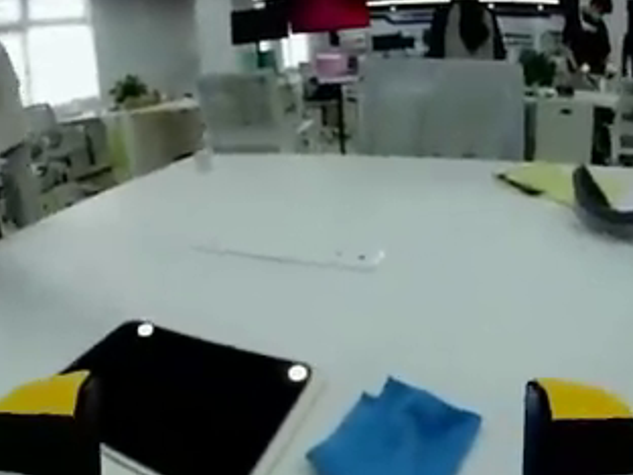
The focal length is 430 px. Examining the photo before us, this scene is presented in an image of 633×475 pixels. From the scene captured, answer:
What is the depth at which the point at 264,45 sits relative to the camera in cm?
423.5

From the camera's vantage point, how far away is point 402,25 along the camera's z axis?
5.174 meters

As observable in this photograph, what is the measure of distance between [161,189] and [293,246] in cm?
50.3

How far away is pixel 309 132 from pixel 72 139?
2.937 m

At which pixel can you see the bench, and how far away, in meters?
(471, 287), 0.491 meters

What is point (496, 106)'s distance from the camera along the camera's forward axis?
3.408 ft

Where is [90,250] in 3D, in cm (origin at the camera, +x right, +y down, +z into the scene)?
(-38.9, 3.0, 66.6)

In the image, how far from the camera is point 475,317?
17.12 inches

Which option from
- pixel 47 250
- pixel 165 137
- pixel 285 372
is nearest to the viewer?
pixel 285 372

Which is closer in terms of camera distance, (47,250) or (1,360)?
(1,360)

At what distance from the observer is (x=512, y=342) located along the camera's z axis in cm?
38.6

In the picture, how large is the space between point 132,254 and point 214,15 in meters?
6.378

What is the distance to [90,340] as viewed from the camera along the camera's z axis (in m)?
0.427

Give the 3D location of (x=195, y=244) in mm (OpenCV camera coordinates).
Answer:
(-192, 13, 666)

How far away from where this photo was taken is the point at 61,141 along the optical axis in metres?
3.715

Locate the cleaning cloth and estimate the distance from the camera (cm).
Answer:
[398, 443], 27.5 cm

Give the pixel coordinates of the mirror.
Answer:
[187,402]

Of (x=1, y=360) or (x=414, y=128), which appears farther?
(x=414, y=128)

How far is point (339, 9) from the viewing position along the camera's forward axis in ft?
9.227

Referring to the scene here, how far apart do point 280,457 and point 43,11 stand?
595.6 cm
